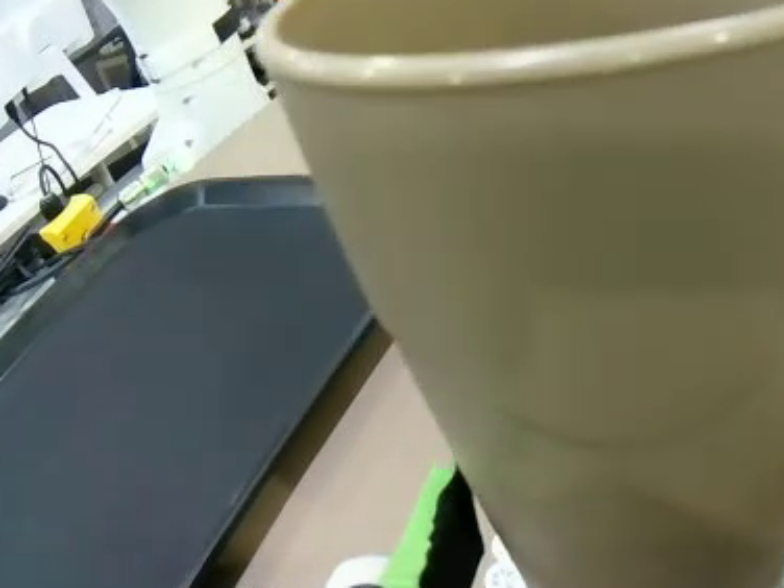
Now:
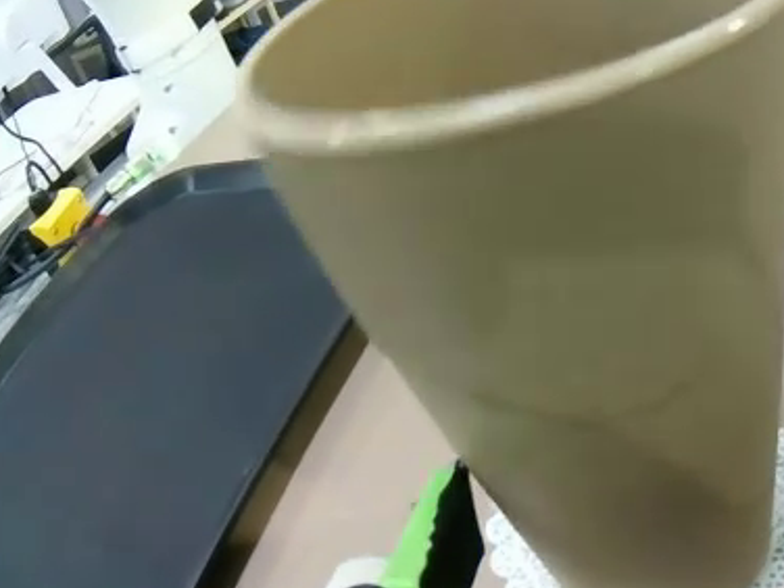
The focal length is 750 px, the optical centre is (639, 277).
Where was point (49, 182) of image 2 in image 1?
[62, 188]
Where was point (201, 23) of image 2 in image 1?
[224, 36]
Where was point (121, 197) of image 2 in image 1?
[133, 206]
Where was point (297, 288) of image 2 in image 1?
[302, 311]
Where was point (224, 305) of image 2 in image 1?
[226, 323]
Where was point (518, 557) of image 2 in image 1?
out of view
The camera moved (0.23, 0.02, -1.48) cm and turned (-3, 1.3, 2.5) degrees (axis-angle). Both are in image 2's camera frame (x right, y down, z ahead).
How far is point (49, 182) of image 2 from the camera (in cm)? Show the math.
Same point in image 1: (62, 188)
Lens distortion: too large to triangulate
Depth ~ 74.1 cm
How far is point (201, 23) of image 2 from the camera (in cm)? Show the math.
Same point in image 1: (224, 36)
Lens distortion: too large to triangulate
Depth ~ 63.9 cm
